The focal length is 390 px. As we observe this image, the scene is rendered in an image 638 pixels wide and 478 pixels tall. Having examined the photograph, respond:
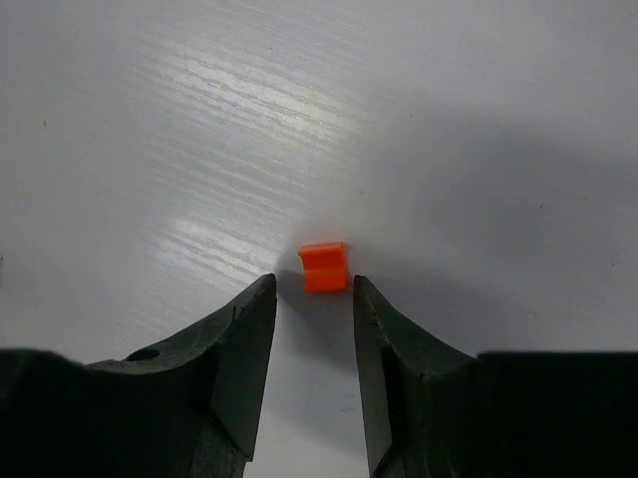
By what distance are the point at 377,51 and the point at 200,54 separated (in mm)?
62

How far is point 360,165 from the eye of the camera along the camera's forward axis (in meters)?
0.140

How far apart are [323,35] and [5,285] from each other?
0.170m

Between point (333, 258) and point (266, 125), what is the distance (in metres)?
0.054

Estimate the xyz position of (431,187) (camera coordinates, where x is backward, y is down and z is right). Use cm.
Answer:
(-13.8, -1.8, 3.7)

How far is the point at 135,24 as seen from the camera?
0.139 m

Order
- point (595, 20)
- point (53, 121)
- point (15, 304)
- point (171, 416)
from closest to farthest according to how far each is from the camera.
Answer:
1. point (171, 416)
2. point (595, 20)
3. point (53, 121)
4. point (15, 304)

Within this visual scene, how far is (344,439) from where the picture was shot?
6.47 inches

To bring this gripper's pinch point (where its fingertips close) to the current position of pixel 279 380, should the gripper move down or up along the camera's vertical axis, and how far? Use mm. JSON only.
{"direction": "down", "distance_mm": 41}

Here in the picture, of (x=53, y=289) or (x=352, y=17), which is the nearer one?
(x=352, y=17)

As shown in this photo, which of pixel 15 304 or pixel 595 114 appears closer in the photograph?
pixel 595 114

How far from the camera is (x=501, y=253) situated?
0.140 meters

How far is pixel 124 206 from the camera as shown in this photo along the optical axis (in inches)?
6.08

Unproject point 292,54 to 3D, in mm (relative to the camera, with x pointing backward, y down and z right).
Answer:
(-135, -63, -12)

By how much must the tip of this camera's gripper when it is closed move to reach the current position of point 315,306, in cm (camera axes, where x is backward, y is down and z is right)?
(-0.4, 0.9, 0.1)

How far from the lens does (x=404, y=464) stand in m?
0.062

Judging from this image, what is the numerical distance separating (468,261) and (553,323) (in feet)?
0.130

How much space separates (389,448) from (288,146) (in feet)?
0.344

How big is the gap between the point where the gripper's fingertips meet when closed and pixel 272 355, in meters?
0.036

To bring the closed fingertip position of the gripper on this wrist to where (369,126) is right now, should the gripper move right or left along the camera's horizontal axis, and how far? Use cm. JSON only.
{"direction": "right", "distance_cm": 2.0}

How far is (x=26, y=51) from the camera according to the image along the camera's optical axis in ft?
0.480

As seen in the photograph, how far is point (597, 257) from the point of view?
0.446ft

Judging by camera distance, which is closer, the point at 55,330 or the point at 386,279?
the point at 386,279

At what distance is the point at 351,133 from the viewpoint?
0.138m

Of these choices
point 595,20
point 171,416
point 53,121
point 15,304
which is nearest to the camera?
point 171,416

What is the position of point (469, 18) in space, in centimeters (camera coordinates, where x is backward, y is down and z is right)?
(-12.5, -7.1, 4.6)
